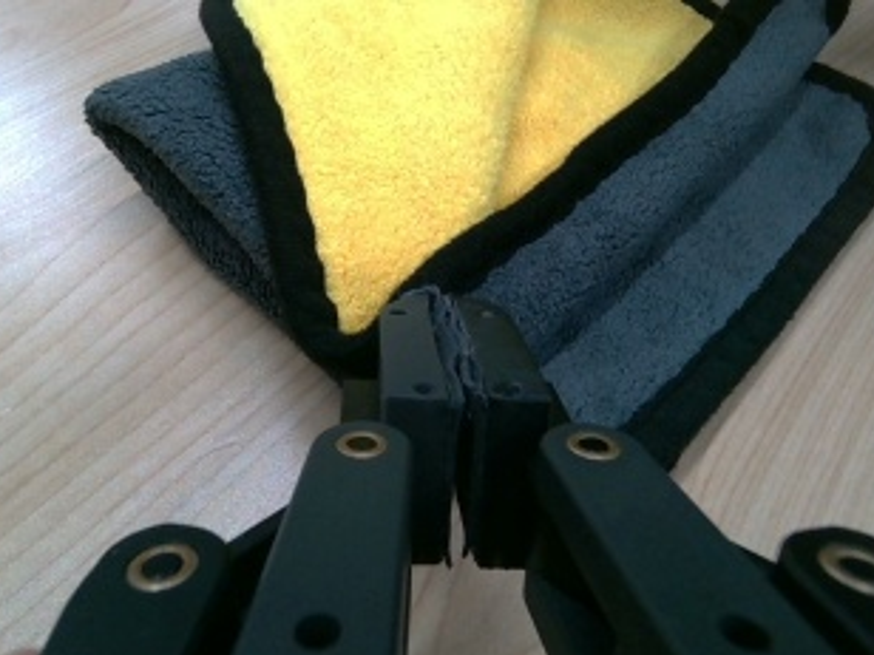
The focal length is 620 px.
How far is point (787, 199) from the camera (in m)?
0.17
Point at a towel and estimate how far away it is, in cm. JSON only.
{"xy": [591, 163], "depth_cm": 16.0}
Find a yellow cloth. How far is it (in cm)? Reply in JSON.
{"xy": [446, 94], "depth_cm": 15.1}
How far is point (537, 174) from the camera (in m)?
0.15
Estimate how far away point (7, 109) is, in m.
0.18
